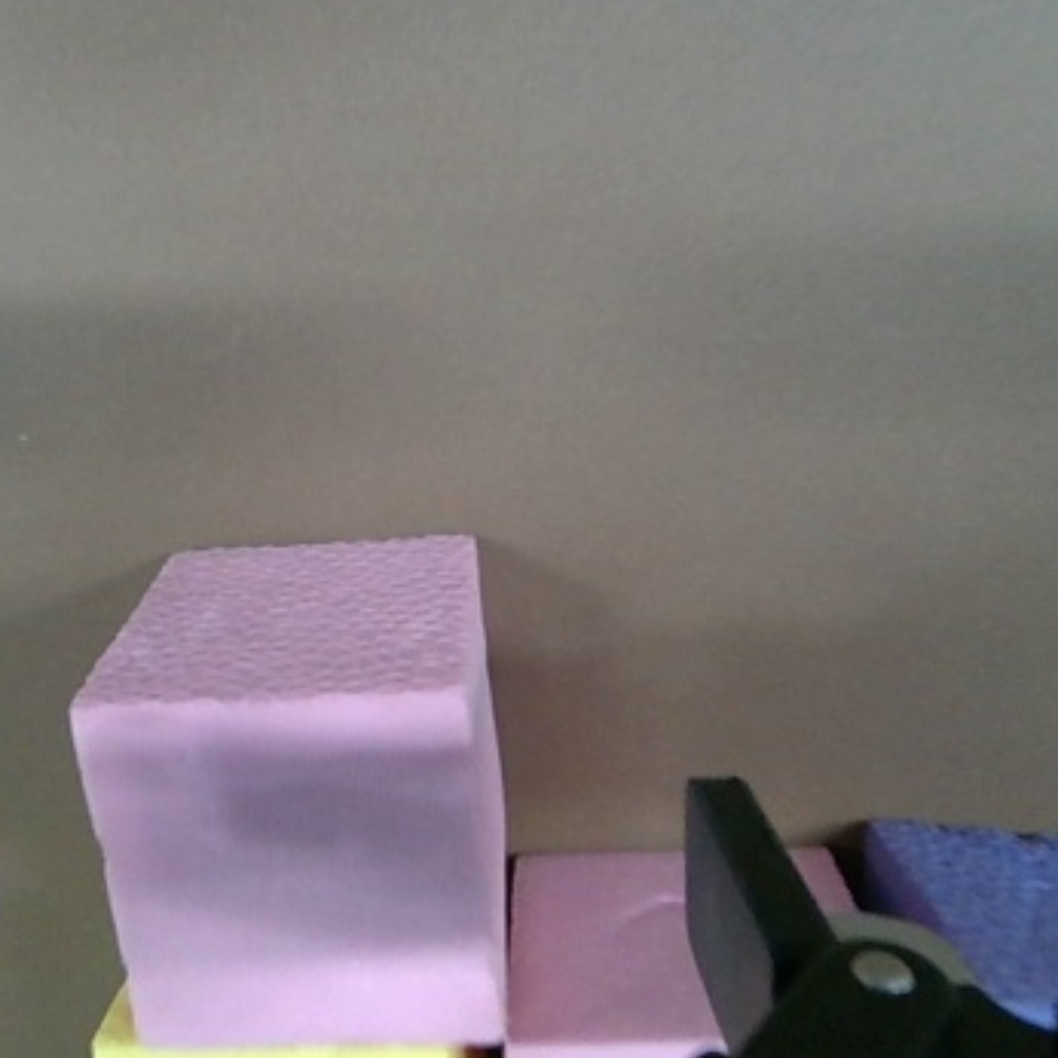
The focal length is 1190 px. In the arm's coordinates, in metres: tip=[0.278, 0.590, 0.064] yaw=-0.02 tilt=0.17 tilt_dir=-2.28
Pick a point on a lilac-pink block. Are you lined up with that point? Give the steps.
Lilac-pink block: at (285, 713)
Where the gripper would land: (348, 771)
Offset right in the image: about -0.008 m
Offset up in the image: about 0.008 m
Image right, in the arm's axes = (cos(yaw), sin(yaw)) = (cos(-0.02), sin(-0.02)) = (1.000, -0.020)
Image up, in the arm's axes = (-sin(yaw), cos(yaw)) = (0.020, 1.000)
Move = offset right * image right + offset up * image up = -0.008 * (1.000, -0.020) + 0.008 * (0.020, 1.000) = (-0.008, 0.008) m
Goal = tip + move = (0.278, 0.590) + (-0.008, 0.008) = (0.270, 0.598) m
Length of the move = sqrt((-0.008)^2 + 0.008^2) = 0.011 m
Lined up (within 0.02 m)? 0.011 < 0.02, so yes
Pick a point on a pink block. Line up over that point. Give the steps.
Pink block: at (606, 995)
Where the gripper would land: (348, 771)
Offset right in the image: about 0.040 m
Offset up in the image: about -0.052 m
Image right, in the arm's axes = (cos(yaw), sin(yaw)) = (cos(-0.02), sin(-0.02)) = (1.000, -0.020)
Image up, in the arm's axes = (-sin(yaw), cos(yaw)) = (0.020, 1.000)
Move = offset right * image right + offset up * image up = 0.040 * (1.000, -0.020) + (-0.052) * (0.020, 1.000) = (0.039, -0.053) m
Goal = tip + move = (0.278, 0.590) + (0.039, -0.053) = (0.317, 0.537) m
Length of the move = sqrt(0.039^2 + (-0.053)^2) = 0.066 m
Lined up before the move (within 0.02 m)? 0.066 >= 0.02, so no
